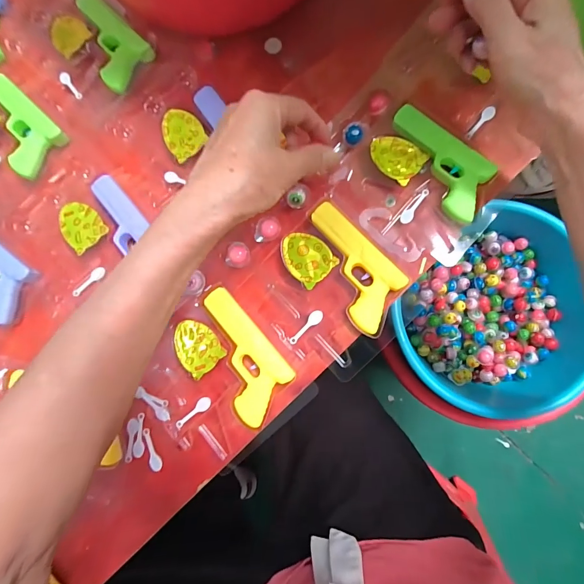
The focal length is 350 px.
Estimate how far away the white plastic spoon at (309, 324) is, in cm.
32.1
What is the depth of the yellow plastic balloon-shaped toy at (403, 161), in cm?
32.4
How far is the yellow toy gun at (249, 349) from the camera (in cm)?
31.2
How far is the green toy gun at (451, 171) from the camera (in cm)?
32.3
